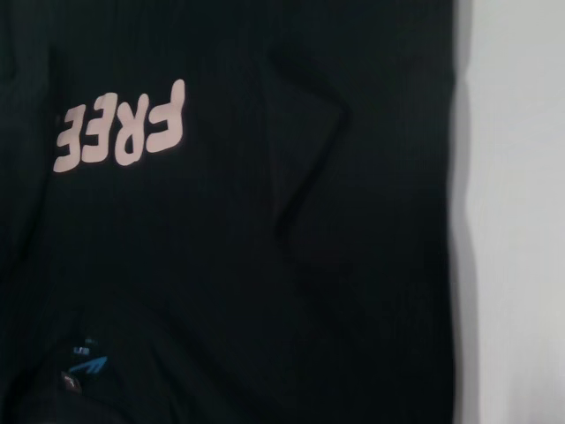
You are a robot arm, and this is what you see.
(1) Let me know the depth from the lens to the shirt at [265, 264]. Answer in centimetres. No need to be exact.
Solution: About 28 centimetres from the camera.
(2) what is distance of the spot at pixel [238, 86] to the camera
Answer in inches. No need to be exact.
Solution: The depth is 13 inches.
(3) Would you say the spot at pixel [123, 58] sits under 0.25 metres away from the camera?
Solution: No
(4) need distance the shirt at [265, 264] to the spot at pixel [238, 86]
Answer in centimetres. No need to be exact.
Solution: They're about 11 centimetres apart.
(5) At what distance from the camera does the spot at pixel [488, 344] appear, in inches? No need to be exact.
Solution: 8 inches from the camera.
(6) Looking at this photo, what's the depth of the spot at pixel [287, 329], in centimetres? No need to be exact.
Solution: Depth: 27 centimetres.
